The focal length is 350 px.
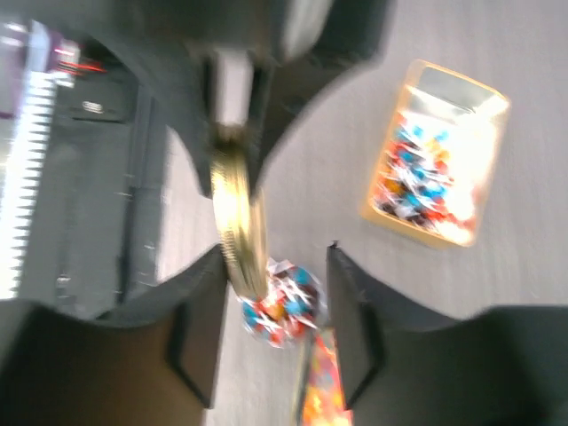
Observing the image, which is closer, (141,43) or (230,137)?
(141,43)

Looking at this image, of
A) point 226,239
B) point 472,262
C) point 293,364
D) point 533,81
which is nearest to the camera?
point 226,239

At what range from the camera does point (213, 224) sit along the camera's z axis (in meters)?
0.394

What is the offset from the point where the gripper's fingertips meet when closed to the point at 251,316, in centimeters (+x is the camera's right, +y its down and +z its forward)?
(-3.0, 8.3, 19.0)

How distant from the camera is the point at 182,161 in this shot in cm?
40.6

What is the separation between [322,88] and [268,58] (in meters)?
0.023

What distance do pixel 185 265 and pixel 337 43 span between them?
0.351 meters

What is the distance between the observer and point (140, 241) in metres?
0.395

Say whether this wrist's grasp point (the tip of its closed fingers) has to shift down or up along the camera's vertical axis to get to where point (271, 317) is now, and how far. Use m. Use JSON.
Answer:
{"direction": "down", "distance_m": 0.084}

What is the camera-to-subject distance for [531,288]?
40.9 centimetres

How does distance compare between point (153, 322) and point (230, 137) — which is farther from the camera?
point (230, 137)

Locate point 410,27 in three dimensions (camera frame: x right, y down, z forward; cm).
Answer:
(16.9, -25.1, 46.5)

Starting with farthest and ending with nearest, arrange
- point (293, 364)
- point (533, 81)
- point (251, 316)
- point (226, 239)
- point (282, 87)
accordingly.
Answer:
1. point (533, 81)
2. point (293, 364)
3. point (251, 316)
4. point (226, 239)
5. point (282, 87)

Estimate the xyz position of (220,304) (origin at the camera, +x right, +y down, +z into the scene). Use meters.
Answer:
(-0.023, 0.032, 0.121)

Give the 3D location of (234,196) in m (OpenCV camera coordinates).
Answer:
(-0.019, -0.006, 0.132)

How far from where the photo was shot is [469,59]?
46.3 centimetres

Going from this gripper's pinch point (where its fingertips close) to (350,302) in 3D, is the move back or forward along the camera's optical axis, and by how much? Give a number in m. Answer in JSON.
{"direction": "back", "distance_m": 0.052}

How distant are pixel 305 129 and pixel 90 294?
12.05 inches

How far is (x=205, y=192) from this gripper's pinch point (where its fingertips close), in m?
0.048

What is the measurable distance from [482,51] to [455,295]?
0.330 meters

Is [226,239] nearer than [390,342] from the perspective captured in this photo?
No

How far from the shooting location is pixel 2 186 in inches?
14.97

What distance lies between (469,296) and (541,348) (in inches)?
16.70

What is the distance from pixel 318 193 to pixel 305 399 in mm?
222

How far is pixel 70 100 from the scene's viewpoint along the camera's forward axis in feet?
1.324

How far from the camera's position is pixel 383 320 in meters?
0.070

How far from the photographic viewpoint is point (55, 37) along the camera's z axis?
42.0 centimetres
